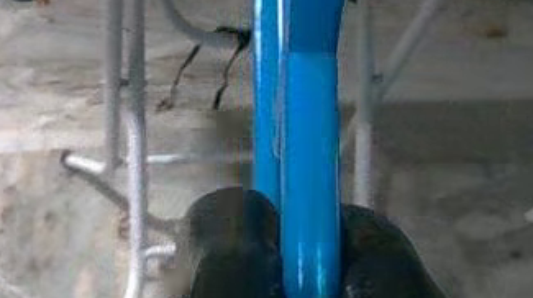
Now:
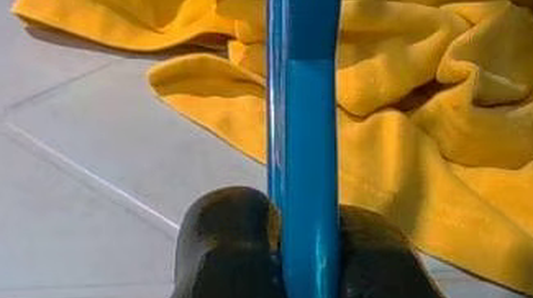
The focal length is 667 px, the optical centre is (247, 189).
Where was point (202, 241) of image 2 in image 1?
on the gripper
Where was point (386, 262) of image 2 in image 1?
on the gripper
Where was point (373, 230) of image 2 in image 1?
on the gripper
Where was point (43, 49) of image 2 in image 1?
out of view
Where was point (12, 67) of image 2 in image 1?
out of view
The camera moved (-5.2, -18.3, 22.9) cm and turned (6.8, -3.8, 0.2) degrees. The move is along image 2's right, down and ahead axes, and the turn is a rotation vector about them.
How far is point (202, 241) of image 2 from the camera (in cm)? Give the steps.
In image 1: it moves with the camera, so can't triangulate
Depth by eye: about 8.0 cm
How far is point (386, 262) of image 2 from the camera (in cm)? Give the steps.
In image 1: it moves with the camera, so can't triangulate
Depth by eye: about 7.3 cm
